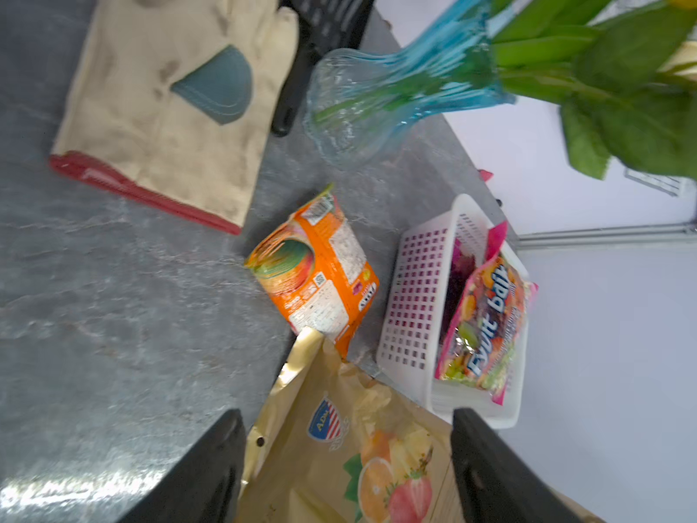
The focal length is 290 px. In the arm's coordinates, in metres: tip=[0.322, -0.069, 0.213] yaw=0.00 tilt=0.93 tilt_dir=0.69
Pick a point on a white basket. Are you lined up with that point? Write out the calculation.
White basket: at (406, 354)
Spot straight below the gripper: (165, 338)
Offset right in the picture ≈ 0.243 m
Offset up in the picture ≈ -0.043 m
Picture right, in the arm's axes = (cos(yaw), sin(yaw)) = (cos(0.00), sin(0.00)) = (1.000, 0.000)
Picture up, in the arm's axes = (-sin(yaw), cos(yaw)) = (0.000, 1.000)
Move = offset right * picture right + offset up * picture up = 0.243 * (1.000, 0.000) + (-0.043) * (0.000, 1.000) = (0.243, -0.043) m
New position = tip + move = (0.322, -0.069) + (0.243, -0.043) = (0.565, -0.112) m
Distance to move = sqrt(0.243^2 + (-0.043)^2) = 0.247 m
Lined up (within 0.02 m)? 0.247 >= 0.02, so no
